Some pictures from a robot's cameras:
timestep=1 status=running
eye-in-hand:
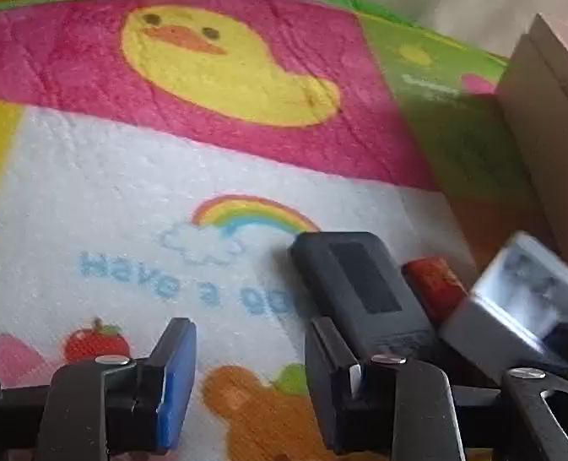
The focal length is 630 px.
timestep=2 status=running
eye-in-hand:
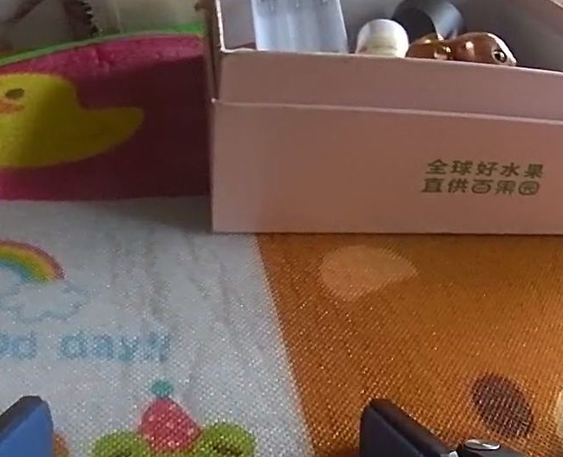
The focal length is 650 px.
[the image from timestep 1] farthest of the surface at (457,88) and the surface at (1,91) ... The surface at (457,88)
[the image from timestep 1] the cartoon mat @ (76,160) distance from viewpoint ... 22 cm
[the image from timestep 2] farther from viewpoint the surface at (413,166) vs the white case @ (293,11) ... The white case @ (293,11)
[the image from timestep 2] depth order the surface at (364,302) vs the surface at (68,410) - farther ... The surface at (364,302)
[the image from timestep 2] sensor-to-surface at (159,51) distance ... 38 cm
